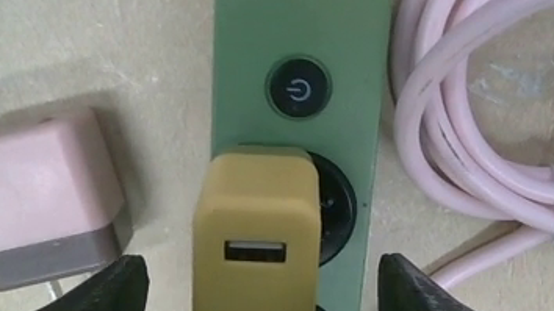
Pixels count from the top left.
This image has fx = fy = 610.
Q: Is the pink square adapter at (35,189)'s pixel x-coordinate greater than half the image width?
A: no
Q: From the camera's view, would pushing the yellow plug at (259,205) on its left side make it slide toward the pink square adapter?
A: no
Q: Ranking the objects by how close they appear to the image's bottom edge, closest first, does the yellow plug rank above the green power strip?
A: yes
